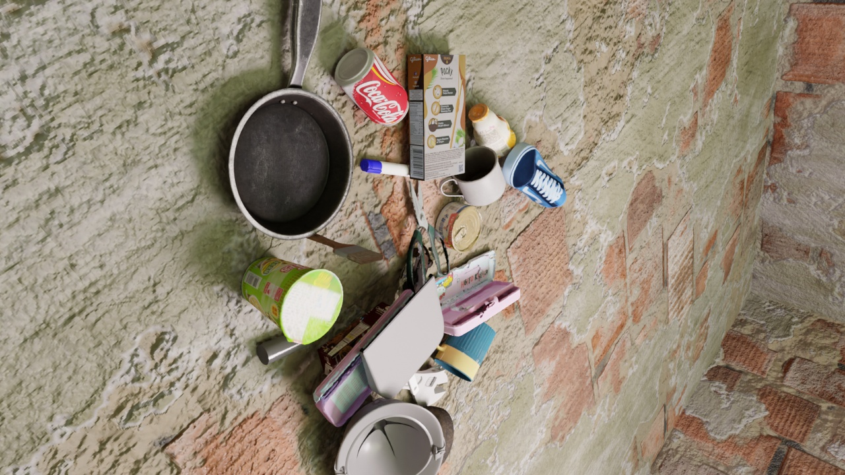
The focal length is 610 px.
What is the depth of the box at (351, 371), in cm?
93.3
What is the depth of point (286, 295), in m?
0.735
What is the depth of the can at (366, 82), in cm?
82.4
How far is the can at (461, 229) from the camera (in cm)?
107.7
